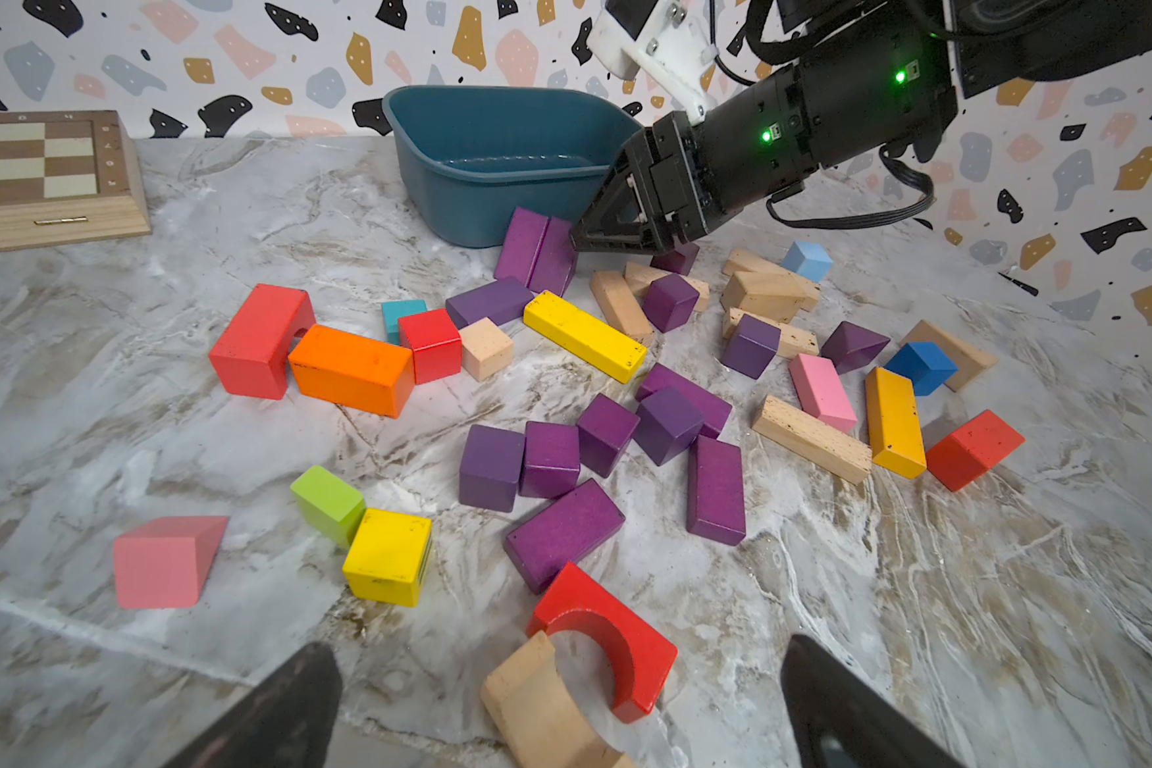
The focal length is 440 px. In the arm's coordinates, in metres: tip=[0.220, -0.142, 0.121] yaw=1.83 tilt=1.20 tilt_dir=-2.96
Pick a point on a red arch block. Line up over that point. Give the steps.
Red arch block: at (578, 607)
Going straight down, the gripper lands at: (513, 729)
Offset right in the picture ≈ 0.024 m
Offset up in the picture ≈ 0.039 m
Picture right, in the arm's axes = (cos(yaw), sin(yaw)) = (cos(1.83), sin(1.83)) = (-0.256, 0.967)
Picture up, in the arm's axes = (-sin(yaw), cos(yaw)) = (-0.967, -0.256)
Move = offset right × picture right + offset up × picture up = 0.024 × (-0.256, 0.967) + 0.039 × (-0.967, -0.256) = (-0.044, 0.013) m
New position = tip + move = (0.220, -0.142) + (-0.044, 0.013) = (0.176, -0.129) m
Distance to move = √((-0.044)² + 0.013²) = 0.046 m
Lined up to begin with (within 0.02 m)? 0.046 ≥ 0.02, so no
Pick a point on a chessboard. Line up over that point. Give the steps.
Chessboard: at (39, 179)
Going straight down, the gripper lands at: (513, 729)
Offset right in the picture ≈ -0.320 m
Offset up in the picture ≈ 0.262 m
Picture right, in the arm's axes = (cos(yaw), sin(yaw)) = (cos(1.83), sin(1.83)) = (-0.256, 0.967)
Picture up, in the arm's axes = (-sin(yaw), cos(yaw)) = (-0.967, -0.256)
Move = offset right × picture right + offset up × picture up = -0.320 × (-0.256, 0.967) + 0.262 × (-0.967, -0.256) = (-0.171, -0.377) m
New position = tip + move = (0.220, -0.142) + (-0.171, -0.377) = (0.049, -0.519) m
Distance to move = √((-0.171)² + (-0.377)²) = 0.414 m
Lined up to begin with (within 0.02 m)? 0.414 ≥ 0.02, so no
